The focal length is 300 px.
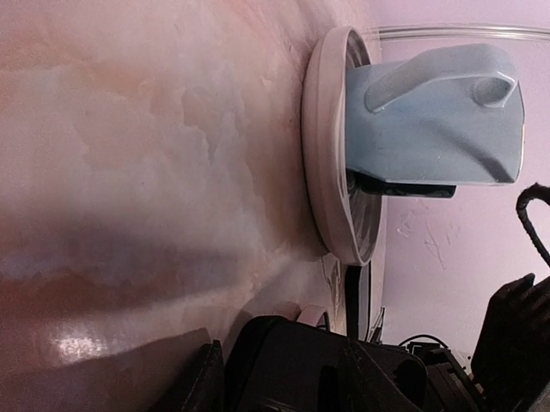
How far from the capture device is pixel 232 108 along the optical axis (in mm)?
107

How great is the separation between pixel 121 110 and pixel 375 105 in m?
0.121

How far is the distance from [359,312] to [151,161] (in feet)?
0.911

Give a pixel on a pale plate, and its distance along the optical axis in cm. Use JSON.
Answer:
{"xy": [331, 145], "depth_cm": 14.2}

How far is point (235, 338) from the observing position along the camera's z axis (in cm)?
11.1

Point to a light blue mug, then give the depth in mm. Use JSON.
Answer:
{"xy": [438, 121], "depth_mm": 132}

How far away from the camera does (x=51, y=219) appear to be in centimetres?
5.0

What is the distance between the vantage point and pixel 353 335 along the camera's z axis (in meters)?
0.303

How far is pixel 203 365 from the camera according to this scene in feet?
0.252

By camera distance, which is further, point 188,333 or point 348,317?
point 348,317

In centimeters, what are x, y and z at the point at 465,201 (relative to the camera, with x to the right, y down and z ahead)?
(45.4, -1.3, 63.2)

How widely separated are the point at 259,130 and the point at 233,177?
0.092ft

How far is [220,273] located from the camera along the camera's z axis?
10.3 cm

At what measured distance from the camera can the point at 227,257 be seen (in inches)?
4.20

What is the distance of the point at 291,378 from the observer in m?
0.094

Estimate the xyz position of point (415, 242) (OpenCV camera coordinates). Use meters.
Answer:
(0.338, 0.087, 0.680)

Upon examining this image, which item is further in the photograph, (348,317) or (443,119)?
(348,317)

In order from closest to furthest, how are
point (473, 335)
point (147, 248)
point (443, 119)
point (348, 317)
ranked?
point (147, 248) → point (443, 119) → point (348, 317) → point (473, 335)
